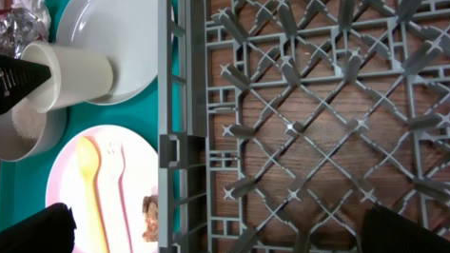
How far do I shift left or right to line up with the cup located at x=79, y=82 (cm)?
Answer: 16.0 cm left.
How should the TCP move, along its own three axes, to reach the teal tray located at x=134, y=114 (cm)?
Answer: 10.8 cm left, 10.2 cm down and 28.5 cm forward.
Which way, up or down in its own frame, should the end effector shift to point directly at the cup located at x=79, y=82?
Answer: Down.
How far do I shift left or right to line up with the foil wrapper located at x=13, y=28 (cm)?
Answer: 27.3 cm left.
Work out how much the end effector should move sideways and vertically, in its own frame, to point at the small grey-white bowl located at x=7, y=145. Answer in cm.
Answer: 29.6 cm left and 15.6 cm down.
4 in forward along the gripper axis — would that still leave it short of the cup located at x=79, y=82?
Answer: yes
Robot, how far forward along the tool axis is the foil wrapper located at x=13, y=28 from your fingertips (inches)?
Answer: 13.4 in.
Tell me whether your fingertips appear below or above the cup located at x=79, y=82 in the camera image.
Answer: Below.
